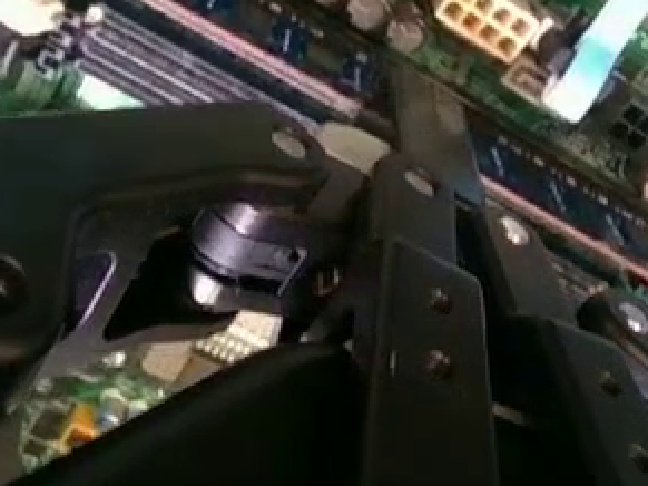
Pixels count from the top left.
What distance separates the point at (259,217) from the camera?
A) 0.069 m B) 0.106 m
B
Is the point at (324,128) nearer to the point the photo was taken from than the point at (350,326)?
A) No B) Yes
A
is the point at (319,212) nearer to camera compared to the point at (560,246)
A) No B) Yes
B
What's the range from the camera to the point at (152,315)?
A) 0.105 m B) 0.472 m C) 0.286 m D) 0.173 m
A
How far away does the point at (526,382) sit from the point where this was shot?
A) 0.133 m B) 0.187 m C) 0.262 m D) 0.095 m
D
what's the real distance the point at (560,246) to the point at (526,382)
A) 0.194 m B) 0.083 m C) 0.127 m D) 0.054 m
B
